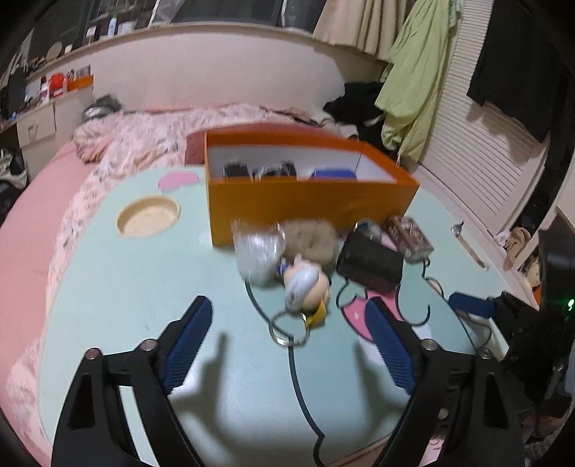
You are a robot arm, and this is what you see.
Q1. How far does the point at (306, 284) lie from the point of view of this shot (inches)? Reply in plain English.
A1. That's 5.7 inches.

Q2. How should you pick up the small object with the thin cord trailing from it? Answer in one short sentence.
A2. Grip its body gently and lift slowly so the cord doesn't snag on nearby items.

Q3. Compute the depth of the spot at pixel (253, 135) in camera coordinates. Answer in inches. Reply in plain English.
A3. Depth: 10.1 inches.

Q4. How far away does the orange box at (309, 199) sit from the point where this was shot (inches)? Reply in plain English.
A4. Depth: 7.6 inches.

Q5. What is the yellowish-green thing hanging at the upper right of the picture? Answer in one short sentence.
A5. It is a piece of hanging cloth, like a towel or garment.

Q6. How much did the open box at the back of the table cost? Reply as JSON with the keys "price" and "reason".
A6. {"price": null, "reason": "I can't tell what it cost from the photo."}

